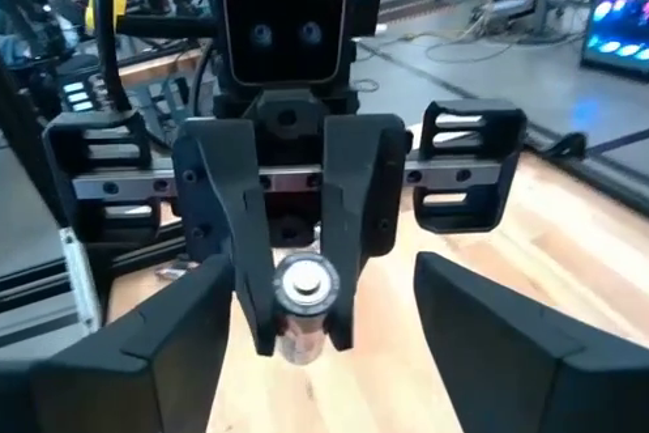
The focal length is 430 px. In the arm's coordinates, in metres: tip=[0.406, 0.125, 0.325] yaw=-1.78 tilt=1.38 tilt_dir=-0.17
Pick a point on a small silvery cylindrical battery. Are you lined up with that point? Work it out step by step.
Small silvery cylindrical battery: pixel (307, 283)
Spot straight below the gripper: (327, 285)
Offset right in the picture ≈ -0.003 m
Offset up in the picture ≈ -0.017 m
Picture right, in the arm's axes = (cos(yaw), sin(yaw)) = (cos(-1.78), sin(-1.78)) = (-0.208, -0.978)
Picture up, in the arm's axes = (-sin(yaw), cos(yaw)) = (0.978, -0.208)
Move = offset right * picture right + offset up * picture up = -0.003 * (-0.208, -0.978) + (-0.017) * (0.978, -0.208) = (-0.016, 0.006) m
Target = tip + move = (0.406, 0.125) + (-0.016, 0.006) = (0.390, 0.131) m
Distance to move = sqrt((-0.016)^2 + 0.006^2) = 0.017 m
Lined up (within 0.02 m)? 0.017 < 0.02, so yes
